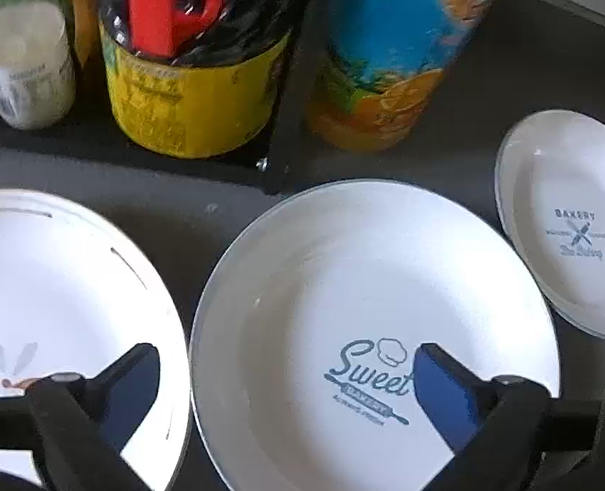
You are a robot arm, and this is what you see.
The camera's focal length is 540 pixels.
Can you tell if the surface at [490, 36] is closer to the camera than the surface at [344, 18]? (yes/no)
No

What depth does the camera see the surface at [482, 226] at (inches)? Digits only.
11.8

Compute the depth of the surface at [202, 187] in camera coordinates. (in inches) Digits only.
12.3

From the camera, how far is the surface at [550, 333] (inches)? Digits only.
11.2

